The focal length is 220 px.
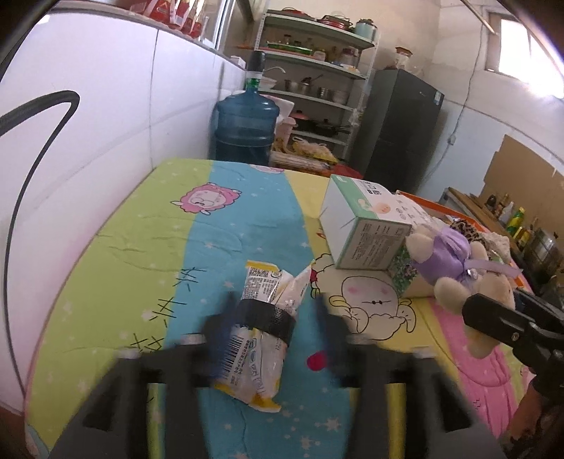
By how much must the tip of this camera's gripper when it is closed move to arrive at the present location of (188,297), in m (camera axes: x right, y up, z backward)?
(-0.072, -0.010, -0.029)

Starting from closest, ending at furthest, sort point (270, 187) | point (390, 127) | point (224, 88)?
point (270, 187)
point (224, 88)
point (390, 127)

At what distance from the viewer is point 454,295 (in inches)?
3.34

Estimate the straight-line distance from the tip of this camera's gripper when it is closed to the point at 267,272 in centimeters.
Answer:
2.8

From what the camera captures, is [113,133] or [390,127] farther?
[390,127]

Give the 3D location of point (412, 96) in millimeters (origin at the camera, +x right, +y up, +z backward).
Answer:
(1162, 1256, -1290)

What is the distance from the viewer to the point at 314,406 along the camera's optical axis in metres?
0.11

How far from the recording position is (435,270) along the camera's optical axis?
100 mm

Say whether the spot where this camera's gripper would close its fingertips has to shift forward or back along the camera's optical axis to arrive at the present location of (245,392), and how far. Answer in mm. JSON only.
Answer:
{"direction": "back", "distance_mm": 28}

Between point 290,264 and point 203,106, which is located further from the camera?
point 203,106

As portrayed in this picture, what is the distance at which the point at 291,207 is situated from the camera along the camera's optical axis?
0.945ft

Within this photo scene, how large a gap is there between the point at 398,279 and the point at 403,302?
2.5cm

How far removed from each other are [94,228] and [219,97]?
82.7 cm

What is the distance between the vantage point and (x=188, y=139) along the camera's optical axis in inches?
20.75

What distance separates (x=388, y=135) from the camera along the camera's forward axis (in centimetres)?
157.3

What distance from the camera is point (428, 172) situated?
1.79m

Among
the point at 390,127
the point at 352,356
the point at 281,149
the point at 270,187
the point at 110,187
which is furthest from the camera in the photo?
the point at 390,127

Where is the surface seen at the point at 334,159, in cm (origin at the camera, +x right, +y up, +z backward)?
(38.5, 56.0, -137.9)

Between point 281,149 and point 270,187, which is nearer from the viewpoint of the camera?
point 270,187

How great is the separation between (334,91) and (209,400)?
7.617 feet

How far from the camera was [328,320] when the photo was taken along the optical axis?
0.294 feet

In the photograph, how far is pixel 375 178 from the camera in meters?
1.86

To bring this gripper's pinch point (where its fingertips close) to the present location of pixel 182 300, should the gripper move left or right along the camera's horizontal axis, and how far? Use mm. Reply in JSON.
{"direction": "left", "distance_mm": 75}

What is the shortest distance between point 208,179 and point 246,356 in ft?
0.89

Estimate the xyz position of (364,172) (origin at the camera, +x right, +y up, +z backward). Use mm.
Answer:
(798, 640, -1837)

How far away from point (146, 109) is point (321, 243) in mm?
351

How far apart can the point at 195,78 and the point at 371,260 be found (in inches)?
23.75
